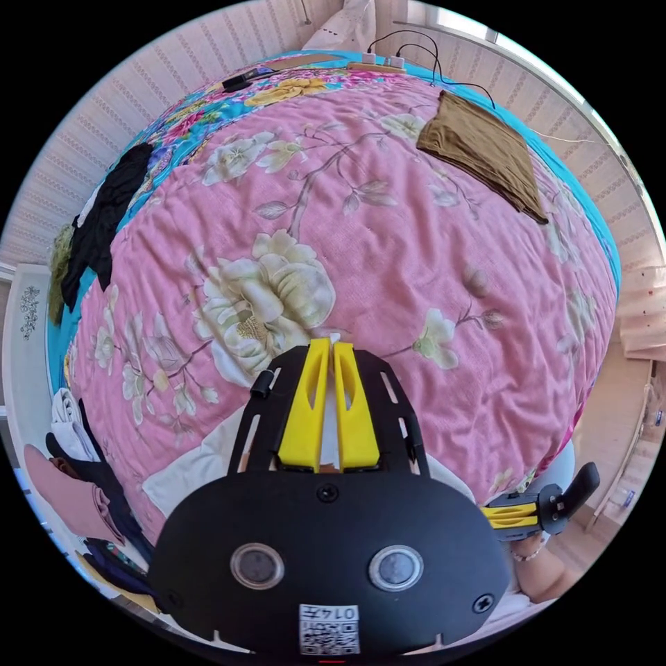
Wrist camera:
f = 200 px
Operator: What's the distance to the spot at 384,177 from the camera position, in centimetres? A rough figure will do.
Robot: 16 centimetres
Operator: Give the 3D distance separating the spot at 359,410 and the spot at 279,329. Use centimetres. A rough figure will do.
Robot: 12 centimetres
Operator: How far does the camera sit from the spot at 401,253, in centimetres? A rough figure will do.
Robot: 16 centimetres
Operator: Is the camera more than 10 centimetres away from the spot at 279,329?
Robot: yes
